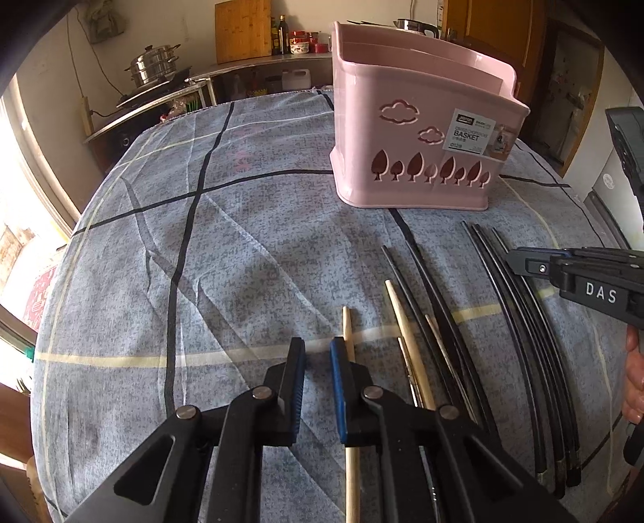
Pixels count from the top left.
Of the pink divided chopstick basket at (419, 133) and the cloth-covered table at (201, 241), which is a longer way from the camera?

cloth-covered table

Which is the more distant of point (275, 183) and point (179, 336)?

point (275, 183)

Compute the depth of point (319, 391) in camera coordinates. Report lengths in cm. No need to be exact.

11

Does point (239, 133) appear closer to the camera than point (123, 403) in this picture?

No.

